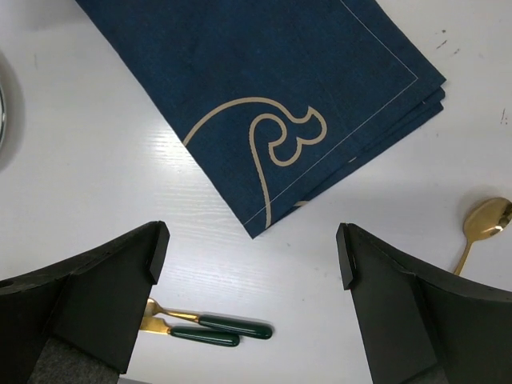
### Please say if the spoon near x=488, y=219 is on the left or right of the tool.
right

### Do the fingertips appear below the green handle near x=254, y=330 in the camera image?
no

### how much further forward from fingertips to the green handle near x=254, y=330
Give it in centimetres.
2.1

